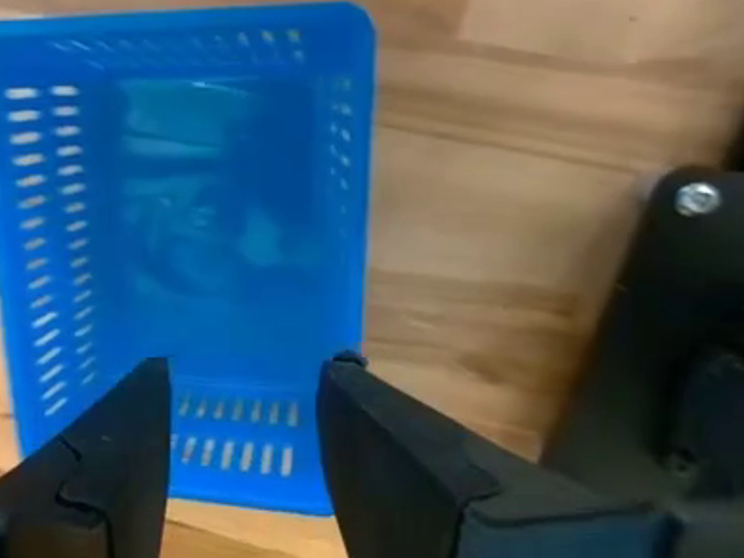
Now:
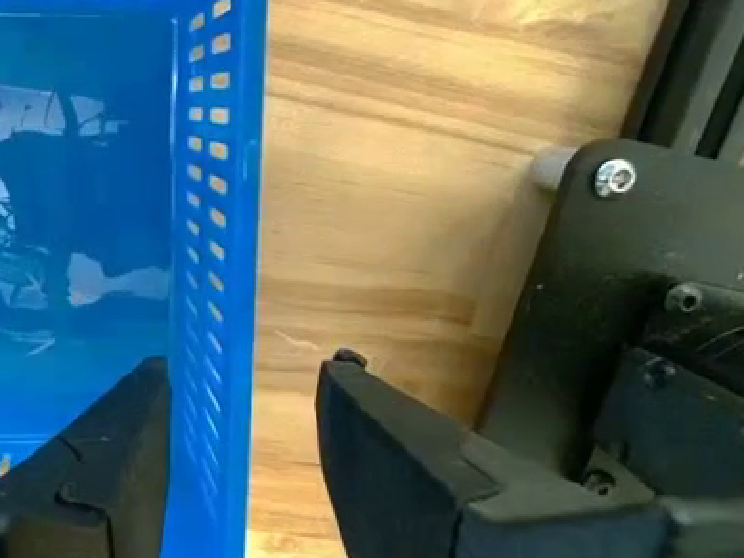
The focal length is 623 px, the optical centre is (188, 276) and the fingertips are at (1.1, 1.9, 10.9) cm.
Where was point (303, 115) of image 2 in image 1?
[426, 145]
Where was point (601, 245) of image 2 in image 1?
[684, 256]
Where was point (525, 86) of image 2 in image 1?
[632, 115]
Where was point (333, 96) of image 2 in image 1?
[452, 129]
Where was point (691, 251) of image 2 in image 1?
out of view
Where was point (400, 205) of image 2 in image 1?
[510, 216]
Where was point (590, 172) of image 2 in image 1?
[672, 194]
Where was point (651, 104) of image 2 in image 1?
out of view
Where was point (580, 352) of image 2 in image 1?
[661, 347]
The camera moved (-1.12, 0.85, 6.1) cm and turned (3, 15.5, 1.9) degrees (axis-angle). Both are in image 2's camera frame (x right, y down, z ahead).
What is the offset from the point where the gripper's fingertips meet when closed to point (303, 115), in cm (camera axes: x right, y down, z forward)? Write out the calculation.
Same point in image 1: (426, 145)
Lens distortion: small
With the camera's turn undone = (426, 145) rotated by (-3, -15.5, -1.9) degrees = (242, 181)
Disparity in y = 181 - 115 = 66 px
Pixels from centre = 181 - 276 = -95 px
Depth = (focal length * move down - pixels from centre * move ahead) / disparity = (623 * 0.85 - (-95) * 6.1) / 66 = (529.55 - (-579.5)) / 66 = 1109.05 / 66 = 16.8 cm
Right of the camera = (x - centre x) * depth / focal length = (303 - 188) * 16.8 / 623 = 3.1 cm
Down from the camera = (y - centre y) * depth / focal length = (115 - 276) * 16.8 / 623 = -4.3 cm
From the fingertips = (right, down, depth) - fingertips = (3.1, -4.3, 16.8) - (1.1, 1.9, 10.9) = (2.0, -6.2, 5.9) cm
If I closed now, would that point be between the fingertips? no
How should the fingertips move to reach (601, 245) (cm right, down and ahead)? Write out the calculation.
Same point in image 1: (684, 256)
Lens distortion: small
With the camera's turn undone = (684, 256) rotated by (-3, -15.5, -1.9) degrees = (452, 278)
Disparity in x = 452 - 601 = -149 px
Pixels from centre = 452 - 188 = 264 px
Depth = (focal length * move right - pixels from centre * move ahead) / disparity = (623 * (-1.12) - 264 * 6.1) / (-149) = (-697.76 - 1610.4) / (-149) = -2308.16 / (-149) = 15.5 cm
Right of the camera = (x - centre x) * depth / focal length = (601 - 188) * 15.5 / 623 = 10.3 cm
Down from the camera = (y - centre y) * depth / focal length = (245 - 276) * 15.5 / 623 = -0.8 cm
From the fingertips = (right, down, depth) - fingertips = (10.3, -0.8, 15.5) - (1.1, 1.9, 10.9) = (9.2, -2.7, 4.6) cm
If I closed now, would that point be between the fingertips? no
